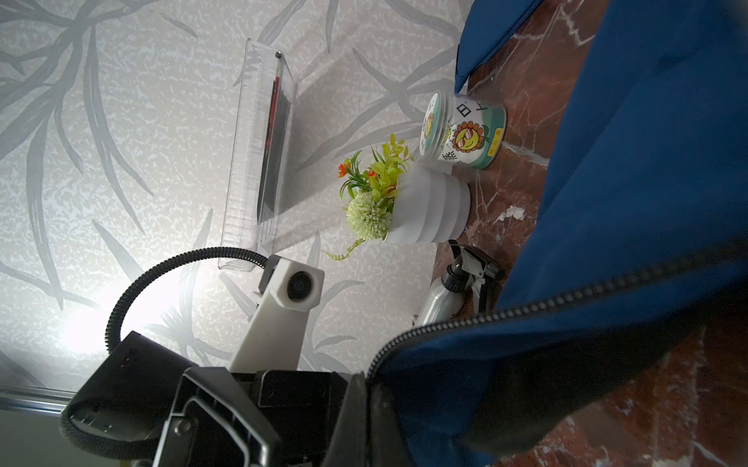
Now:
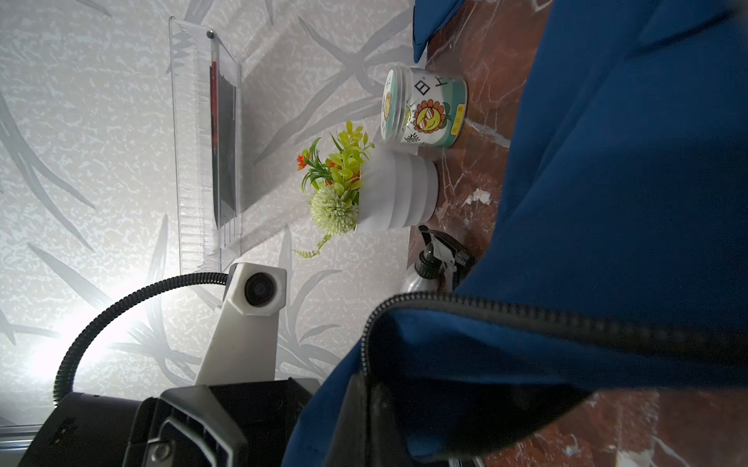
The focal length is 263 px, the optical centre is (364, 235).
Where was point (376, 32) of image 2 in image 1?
[421, 65]
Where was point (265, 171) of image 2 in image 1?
[305, 179]
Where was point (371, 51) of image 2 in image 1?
[415, 81]
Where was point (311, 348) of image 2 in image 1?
[325, 358]
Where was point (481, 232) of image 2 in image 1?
[513, 247]
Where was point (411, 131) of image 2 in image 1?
[450, 149]
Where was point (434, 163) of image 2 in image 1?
[468, 184]
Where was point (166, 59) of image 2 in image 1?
[235, 74]
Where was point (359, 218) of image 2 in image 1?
[391, 226]
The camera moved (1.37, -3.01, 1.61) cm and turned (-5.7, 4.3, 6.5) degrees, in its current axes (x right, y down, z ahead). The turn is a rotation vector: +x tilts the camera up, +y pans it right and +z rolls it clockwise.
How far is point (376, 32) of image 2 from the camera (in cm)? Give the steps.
Same point in image 1: (421, 65)
Lens distortion: small, but non-square pixels can throw off triangulation
Depth ≈ 48.8 cm
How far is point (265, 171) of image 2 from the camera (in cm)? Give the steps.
Same point in image 1: (305, 179)
Lens distortion: small
Corrected for the turn = (305, 179) rotated by (5.7, -4.3, -6.5) degrees = (274, 158)
Parallax in y = 158 - 171 = -13 px
Pixels from centre = 158 - 235 = -77 px
Depth = (focal length × move down - pixels from centre × move ahead) / parallax = (263 × (-3.01) - (-77) × 1.61) / (-13) = (-791.63 - (-123.97)) / (-13) = -667.66 / (-13) = 51.4 cm
